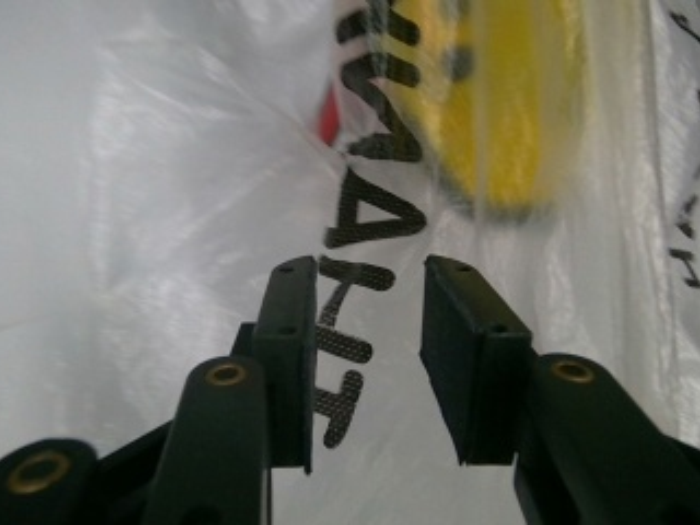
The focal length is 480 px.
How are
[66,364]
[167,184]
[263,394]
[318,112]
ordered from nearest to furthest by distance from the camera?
[263,394]
[66,364]
[167,184]
[318,112]

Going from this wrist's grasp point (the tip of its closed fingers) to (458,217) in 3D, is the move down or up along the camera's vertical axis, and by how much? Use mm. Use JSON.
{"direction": "up", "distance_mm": 26}

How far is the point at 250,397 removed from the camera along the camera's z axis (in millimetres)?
62

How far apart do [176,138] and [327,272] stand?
0.259 ft

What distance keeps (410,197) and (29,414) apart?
0.524 ft

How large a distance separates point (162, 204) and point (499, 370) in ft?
0.47

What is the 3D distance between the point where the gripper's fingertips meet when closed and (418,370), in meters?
0.09

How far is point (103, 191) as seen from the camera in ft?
0.56

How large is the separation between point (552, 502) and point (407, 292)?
13.4 cm

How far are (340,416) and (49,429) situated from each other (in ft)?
0.32

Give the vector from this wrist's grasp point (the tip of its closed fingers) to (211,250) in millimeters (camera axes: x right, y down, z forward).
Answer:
(-57, -11, 65)

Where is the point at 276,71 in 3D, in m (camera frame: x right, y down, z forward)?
(-0.031, -0.081, 0.200)

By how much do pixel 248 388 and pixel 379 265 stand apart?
0.13 metres

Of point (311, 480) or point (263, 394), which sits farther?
point (311, 480)

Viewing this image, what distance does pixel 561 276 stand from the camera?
8.55 inches

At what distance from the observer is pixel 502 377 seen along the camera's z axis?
7.5 cm

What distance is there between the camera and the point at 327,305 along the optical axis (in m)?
0.18

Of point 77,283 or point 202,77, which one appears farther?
point 202,77

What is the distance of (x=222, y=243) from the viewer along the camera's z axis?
0.18 metres

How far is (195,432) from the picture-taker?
55 mm

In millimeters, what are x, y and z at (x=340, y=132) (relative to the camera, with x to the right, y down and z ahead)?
(-4, -55, 200)

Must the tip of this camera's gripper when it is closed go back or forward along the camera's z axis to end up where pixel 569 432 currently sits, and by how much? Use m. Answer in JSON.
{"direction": "back", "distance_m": 0.054}

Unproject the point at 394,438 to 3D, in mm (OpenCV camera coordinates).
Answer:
(17, 67, 182)

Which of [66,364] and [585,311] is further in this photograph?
[585,311]

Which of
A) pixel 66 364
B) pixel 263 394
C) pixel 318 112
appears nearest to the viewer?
pixel 263 394

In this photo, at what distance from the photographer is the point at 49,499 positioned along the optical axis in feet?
0.16

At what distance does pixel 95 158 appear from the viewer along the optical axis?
17.4 cm
